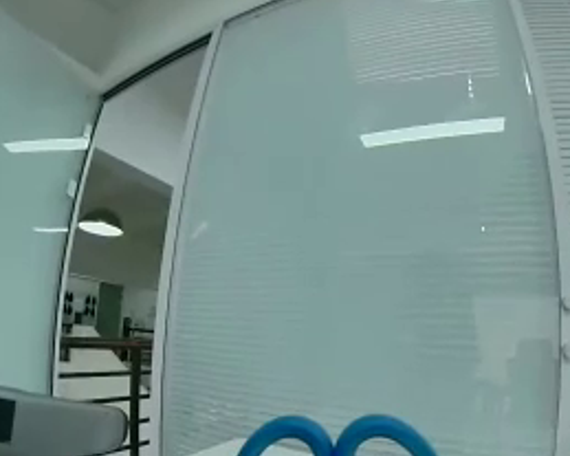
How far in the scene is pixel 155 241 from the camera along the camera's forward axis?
360.4 centimetres

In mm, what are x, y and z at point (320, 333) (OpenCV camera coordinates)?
(83, 259, 786)

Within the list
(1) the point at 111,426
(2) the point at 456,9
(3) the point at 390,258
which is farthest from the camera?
(2) the point at 456,9

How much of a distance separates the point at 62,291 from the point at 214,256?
1.188 metres

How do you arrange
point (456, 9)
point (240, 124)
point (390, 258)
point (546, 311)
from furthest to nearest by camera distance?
1. point (240, 124)
2. point (456, 9)
3. point (390, 258)
4. point (546, 311)

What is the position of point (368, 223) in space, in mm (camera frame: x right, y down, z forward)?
(205, -14, 811)

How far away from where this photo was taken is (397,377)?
65.5cm

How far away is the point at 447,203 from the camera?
2.368 ft

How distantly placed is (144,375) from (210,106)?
2065 mm

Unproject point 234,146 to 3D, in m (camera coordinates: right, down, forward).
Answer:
(-0.173, -0.278, 1.158)

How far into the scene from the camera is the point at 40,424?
123 mm

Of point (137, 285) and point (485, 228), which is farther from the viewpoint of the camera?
point (137, 285)

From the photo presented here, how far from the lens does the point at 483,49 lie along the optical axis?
802 millimetres

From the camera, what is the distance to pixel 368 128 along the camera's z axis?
0.900 m

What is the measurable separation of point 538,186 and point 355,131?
496 millimetres

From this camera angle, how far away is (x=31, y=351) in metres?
1.464

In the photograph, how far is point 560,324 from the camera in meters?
0.511

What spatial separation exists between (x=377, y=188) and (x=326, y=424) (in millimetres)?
602

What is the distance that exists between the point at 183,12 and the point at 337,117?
55.13 inches

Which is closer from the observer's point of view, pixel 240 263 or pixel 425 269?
pixel 425 269

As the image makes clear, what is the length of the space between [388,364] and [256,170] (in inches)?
27.45

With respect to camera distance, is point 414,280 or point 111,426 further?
point 414,280

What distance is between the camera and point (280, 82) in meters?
1.145
